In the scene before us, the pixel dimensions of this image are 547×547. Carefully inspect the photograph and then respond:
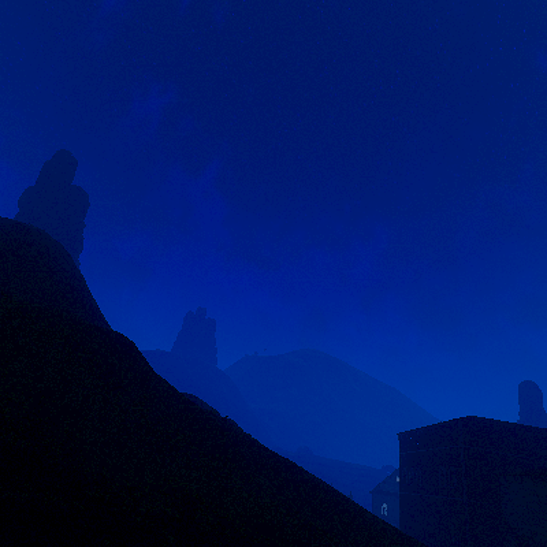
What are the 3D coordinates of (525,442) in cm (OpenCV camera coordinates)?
(2085, 1402, 4138)

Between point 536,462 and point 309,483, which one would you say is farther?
point 536,462

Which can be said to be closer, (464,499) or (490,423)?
(464,499)

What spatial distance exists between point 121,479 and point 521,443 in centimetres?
3598

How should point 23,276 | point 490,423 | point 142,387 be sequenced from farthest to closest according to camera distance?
point 490,423 > point 23,276 > point 142,387

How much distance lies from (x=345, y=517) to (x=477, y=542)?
17218 millimetres

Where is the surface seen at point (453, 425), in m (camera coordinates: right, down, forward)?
(15.50, 13.28, 42.41)

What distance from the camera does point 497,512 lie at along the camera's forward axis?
3902cm

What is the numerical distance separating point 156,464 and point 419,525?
35094 millimetres

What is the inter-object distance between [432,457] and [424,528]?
6682 mm

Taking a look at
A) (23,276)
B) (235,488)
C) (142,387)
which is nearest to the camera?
(235,488)

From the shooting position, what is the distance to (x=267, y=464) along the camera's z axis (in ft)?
97.1

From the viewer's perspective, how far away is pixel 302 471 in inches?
1248

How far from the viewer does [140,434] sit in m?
24.3

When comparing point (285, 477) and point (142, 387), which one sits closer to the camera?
point (142, 387)

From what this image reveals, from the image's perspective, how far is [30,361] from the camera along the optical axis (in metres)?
20.2

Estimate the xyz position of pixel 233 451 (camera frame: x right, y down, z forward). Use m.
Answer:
(-2.69, 10.96, 27.99)

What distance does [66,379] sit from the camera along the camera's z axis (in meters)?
21.6

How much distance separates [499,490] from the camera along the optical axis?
39677 mm

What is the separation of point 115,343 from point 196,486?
1044 cm

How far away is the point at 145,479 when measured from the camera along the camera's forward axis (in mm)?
20044

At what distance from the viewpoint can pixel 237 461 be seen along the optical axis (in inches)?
1063

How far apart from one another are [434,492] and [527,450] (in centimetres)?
925
